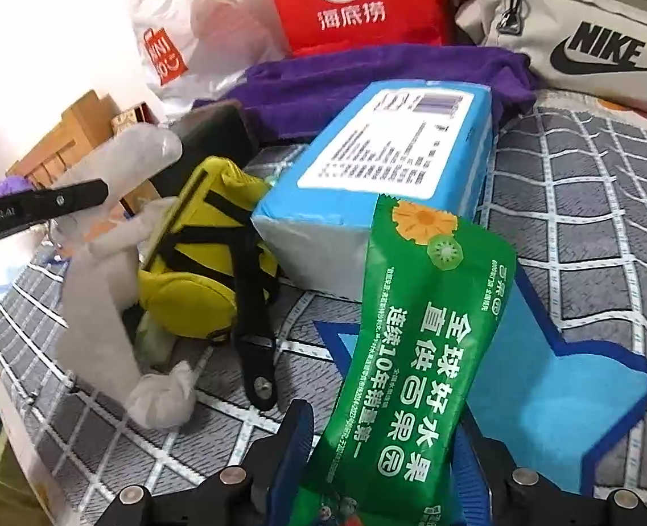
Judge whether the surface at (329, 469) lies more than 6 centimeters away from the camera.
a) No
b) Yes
b
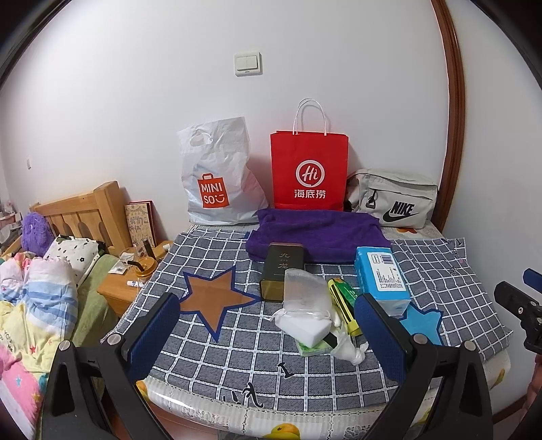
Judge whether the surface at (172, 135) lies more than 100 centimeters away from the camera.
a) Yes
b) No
b
